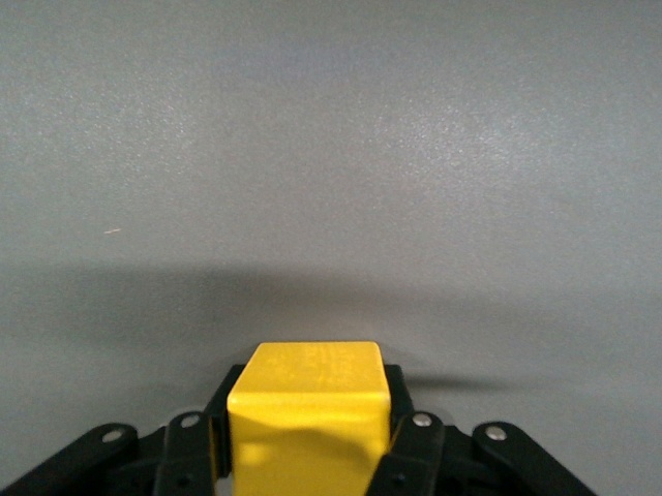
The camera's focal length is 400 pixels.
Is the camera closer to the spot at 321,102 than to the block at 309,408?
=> No
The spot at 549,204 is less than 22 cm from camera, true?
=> Yes
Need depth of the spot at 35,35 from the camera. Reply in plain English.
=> The camera is separated from the spot at 35,35 by 15.5 cm.
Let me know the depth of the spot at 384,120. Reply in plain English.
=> The distance from the camera to the spot at 384,120 comes out to 15.8 cm.
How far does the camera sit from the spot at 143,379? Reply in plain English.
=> The distance between the lens and the spot at 143,379 is 16.6 cm.
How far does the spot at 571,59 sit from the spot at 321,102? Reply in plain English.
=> The spot at 321,102 and the spot at 571,59 sit about 10.0 cm from each other.
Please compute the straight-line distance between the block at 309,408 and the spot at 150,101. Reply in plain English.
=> In the real scene, the block at 309,408 and the spot at 150,101 are separated by 13.0 cm, point to point.
